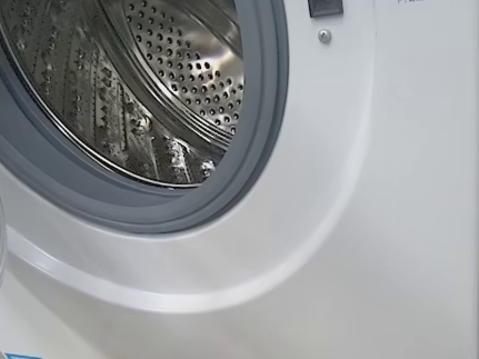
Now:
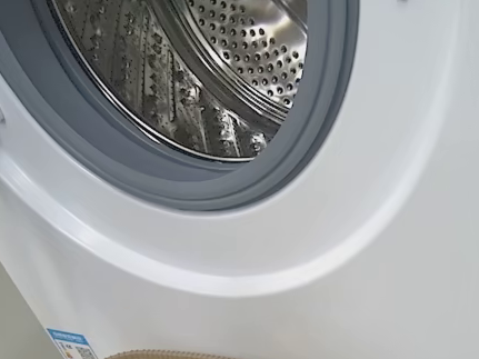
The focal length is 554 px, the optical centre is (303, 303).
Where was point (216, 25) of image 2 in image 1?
[163, 59]
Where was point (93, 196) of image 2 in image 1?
[49, 222]
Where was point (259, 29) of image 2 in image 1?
[205, 63]
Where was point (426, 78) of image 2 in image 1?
[350, 111]
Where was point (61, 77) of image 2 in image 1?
[16, 111]
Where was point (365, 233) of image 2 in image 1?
[305, 250]
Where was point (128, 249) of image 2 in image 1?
[84, 272]
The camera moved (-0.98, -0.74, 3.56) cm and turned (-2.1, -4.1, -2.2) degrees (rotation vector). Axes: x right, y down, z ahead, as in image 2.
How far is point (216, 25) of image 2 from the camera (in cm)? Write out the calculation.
Same point in image 1: (163, 59)
Lens distortion: small
Without the rotation = (163, 59) rotated by (2.1, 4.1, 2.2) degrees = (212, 34)
Parallax in y = 34 - 25 = 9 px, too small to triangulate
Depth ~ 65.8 cm
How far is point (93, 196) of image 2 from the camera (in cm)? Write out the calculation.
Same point in image 1: (49, 222)
Lens distortion: small
Without the rotation = (49, 222) rotated by (2.1, 4.1, 2.2) degrees = (98, 195)
Parallax in x = 98 - 93 = 5 px, too small to triangulate
Depth ~ 50.6 cm
